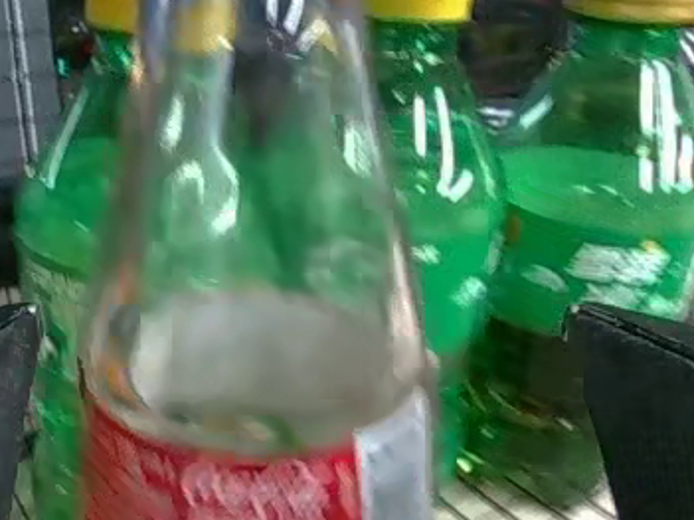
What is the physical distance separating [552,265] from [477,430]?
2.67 inches

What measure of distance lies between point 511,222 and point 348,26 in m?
0.143

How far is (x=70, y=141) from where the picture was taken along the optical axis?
0.186m

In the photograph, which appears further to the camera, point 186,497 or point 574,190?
point 574,190

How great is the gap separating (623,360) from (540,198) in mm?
148

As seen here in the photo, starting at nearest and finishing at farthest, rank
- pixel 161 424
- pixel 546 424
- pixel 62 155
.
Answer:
pixel 161 424, pixel 62 155, pixel 546 424

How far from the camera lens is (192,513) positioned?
4.25 inches

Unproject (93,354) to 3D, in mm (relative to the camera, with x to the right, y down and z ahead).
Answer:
(-36, 13, 107)

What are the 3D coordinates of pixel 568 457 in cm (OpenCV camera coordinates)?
(7.1, 6.4, 26.5)

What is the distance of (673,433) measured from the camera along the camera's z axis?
0.083m

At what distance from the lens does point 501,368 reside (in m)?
0.260

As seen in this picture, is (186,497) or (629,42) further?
(629,42)

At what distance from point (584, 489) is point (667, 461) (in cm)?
19.8

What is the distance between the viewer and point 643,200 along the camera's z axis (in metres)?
0.230

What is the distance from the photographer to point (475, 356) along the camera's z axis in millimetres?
263

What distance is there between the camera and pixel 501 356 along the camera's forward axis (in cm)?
25.9

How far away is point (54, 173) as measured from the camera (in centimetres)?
18.7
